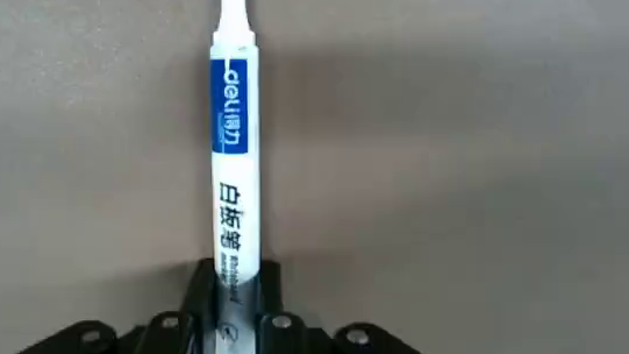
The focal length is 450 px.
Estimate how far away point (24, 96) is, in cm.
14.5
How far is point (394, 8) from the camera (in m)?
0.144
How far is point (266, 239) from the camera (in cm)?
15.4
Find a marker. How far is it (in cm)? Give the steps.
Location: (234, 52)
Opposite edges: (212, 172), (258, 171)
Apparent size = √((258 - 212)² + (172 - 171)²) = 46 px
Actual size ≈ 1.4 cm
Distance from the camera = focal length · actual size / apparent size = 450 · 1.4 / 46 = 13.7 cm
